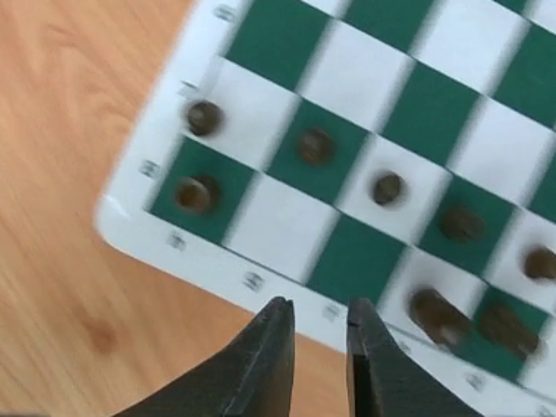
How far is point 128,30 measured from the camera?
0.279m

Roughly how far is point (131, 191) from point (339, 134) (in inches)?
3.67

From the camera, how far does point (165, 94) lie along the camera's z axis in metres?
0.278

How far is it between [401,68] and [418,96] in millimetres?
14

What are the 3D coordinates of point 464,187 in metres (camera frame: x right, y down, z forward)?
(0.083, -0.009, 0.275)

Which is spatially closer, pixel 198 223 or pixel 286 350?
pixel 286 350

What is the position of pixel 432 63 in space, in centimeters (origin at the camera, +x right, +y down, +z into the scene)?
(6.8, -6.3, 27.3)

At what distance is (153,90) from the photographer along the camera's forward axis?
0.279m

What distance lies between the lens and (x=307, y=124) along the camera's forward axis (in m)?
0.276

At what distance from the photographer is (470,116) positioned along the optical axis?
0.273 metres

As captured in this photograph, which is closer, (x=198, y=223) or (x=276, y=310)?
(x=276, y=310)

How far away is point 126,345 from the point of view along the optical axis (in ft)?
0.931

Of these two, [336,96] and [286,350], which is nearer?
[286,350]

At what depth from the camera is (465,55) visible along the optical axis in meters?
0.272

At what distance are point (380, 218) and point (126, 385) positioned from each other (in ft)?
0.441

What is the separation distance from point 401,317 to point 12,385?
17.3cm

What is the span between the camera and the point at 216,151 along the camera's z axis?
0.278 m

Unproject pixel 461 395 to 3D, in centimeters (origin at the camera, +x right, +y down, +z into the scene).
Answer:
(8.4, 8.5, 27.8)

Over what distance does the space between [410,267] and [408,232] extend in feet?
0.052

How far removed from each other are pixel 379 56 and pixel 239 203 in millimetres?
88

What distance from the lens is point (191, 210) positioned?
27.9 centimetres
